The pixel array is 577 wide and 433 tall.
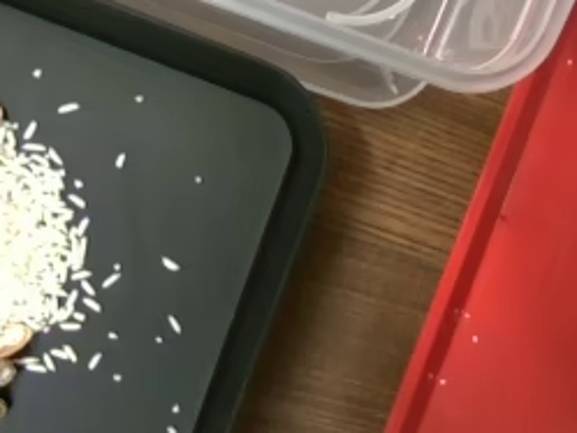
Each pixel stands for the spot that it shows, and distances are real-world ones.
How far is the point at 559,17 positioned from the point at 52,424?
0.210 m

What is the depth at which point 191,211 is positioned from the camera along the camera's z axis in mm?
263

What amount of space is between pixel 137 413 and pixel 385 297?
0.092m

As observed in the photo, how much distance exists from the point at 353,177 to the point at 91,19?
96 millimetres

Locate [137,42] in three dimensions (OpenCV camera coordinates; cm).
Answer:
(-4.6, -5.5, 25.5)

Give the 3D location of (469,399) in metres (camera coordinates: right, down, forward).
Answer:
(0.066, 0.067, 0.269)

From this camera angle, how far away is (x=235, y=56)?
9.69 inches

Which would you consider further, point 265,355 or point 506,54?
point 265,355

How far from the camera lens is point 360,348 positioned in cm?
27.0

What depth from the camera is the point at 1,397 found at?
269 millimetres

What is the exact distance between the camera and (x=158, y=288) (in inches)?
10.46

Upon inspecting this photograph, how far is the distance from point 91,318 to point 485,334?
0.440 ft

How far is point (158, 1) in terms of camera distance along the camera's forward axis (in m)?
0.252

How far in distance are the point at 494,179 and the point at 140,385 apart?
139 millimetres

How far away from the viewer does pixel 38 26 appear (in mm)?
257

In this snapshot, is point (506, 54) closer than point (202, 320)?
Yes

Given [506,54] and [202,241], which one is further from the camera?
[202,241]

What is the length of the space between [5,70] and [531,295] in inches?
7.46

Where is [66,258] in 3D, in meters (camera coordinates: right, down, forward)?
(-0.069, 0.014, 0.264)

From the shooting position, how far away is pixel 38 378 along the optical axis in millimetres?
269

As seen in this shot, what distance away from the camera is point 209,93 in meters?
0.259
